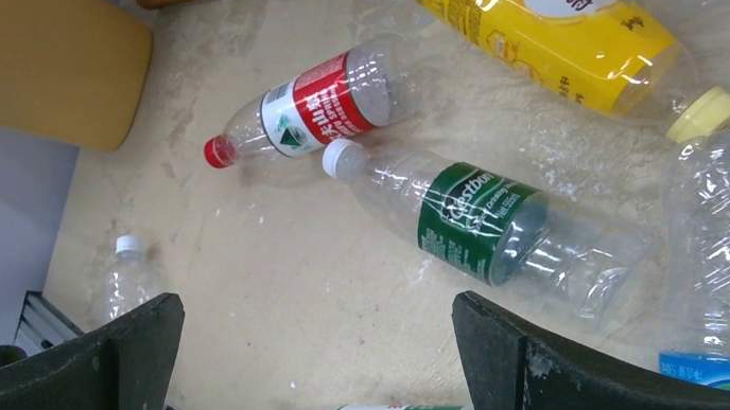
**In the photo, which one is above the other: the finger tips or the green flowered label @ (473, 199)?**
the green flowered label @ (473, 199)

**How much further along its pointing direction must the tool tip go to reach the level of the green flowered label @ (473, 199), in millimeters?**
109

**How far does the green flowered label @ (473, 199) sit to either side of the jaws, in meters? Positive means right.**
0.090

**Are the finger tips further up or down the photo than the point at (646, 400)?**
up

